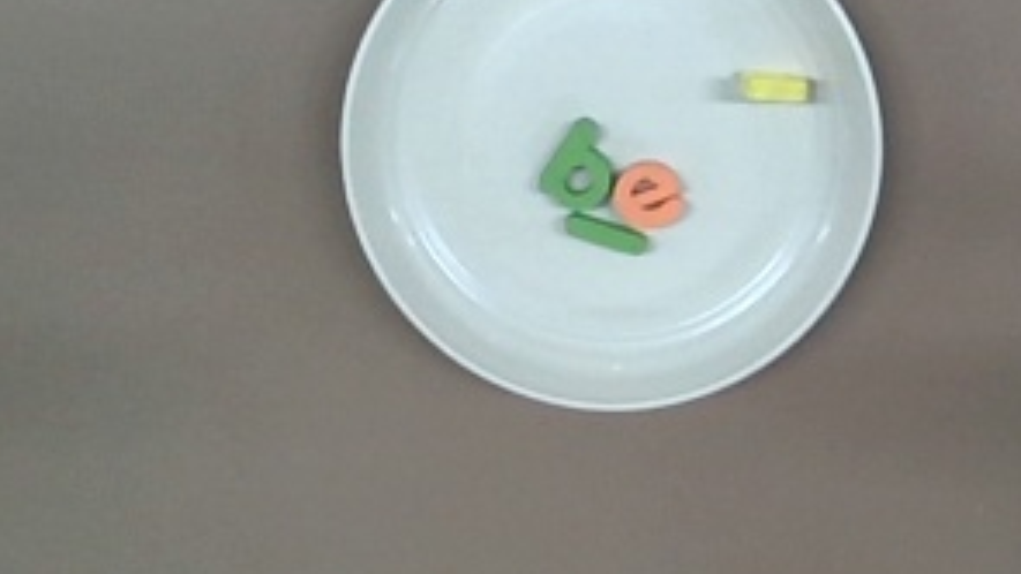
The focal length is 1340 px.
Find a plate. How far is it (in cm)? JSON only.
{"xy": [614, 5], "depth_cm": 49.6}
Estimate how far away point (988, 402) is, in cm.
53.5
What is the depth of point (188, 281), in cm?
52.5
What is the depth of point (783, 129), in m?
0.51
